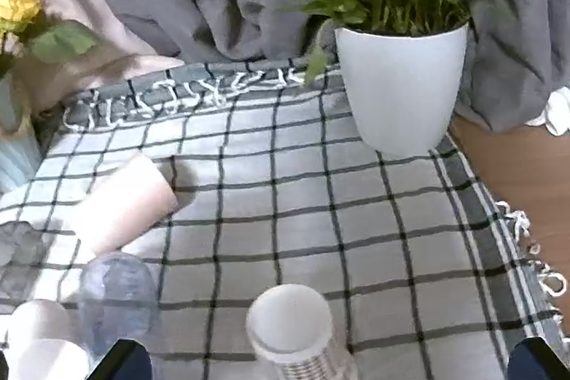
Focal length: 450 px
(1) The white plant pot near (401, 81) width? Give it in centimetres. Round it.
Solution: Roughly 12 cm
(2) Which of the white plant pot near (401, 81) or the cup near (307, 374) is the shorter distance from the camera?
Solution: The cup
